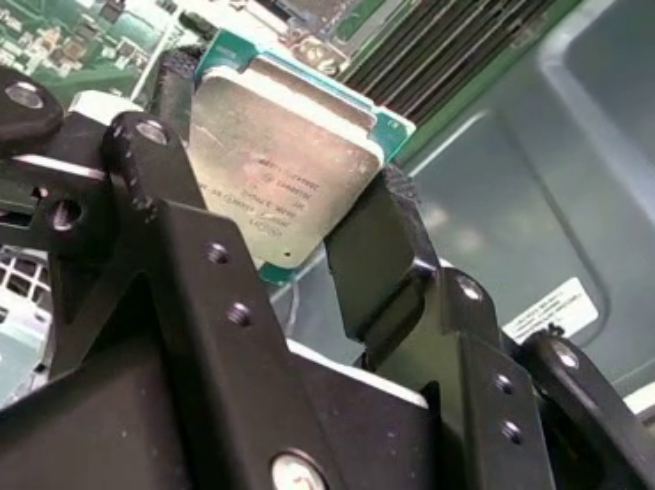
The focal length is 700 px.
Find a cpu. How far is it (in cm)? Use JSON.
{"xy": [282, 156], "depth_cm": 14.7}
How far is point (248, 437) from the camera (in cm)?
6.6
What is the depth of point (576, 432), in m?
0.105
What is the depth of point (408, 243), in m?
0.133
